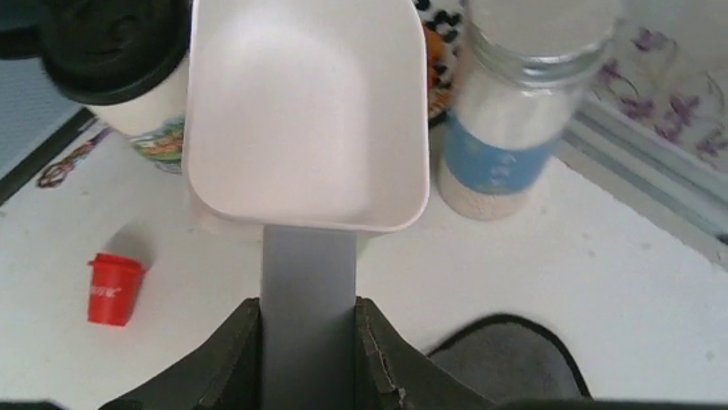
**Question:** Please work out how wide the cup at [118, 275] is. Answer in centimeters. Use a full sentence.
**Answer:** The width of the cup at [118, 275] is 3.0 cm.

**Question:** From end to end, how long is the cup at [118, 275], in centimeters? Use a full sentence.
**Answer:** The longest measurement of the cup at [118, 275] is around 4.4 cm.

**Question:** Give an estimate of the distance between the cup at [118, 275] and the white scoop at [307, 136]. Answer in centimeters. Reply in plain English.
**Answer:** Straight-line distance, the cup at [118, 275] to the white scoop at [307, 136]: 20.8 cm.

